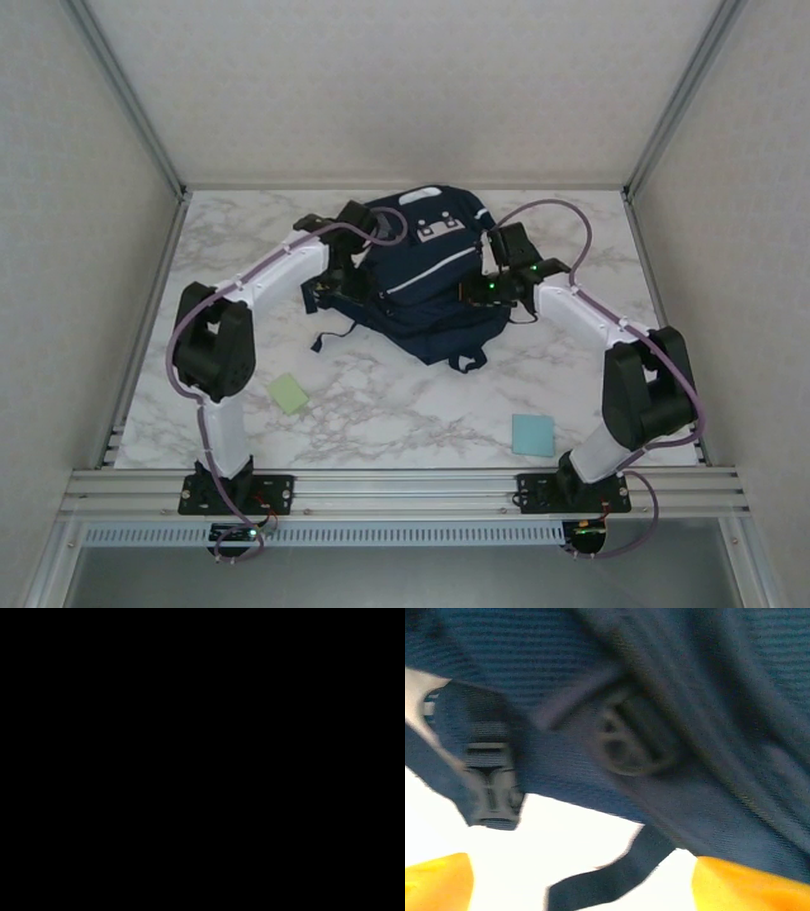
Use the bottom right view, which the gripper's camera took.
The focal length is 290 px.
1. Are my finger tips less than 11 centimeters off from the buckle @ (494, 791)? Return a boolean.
True
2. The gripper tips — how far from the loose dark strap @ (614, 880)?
9.0 centimeters in a straight line.
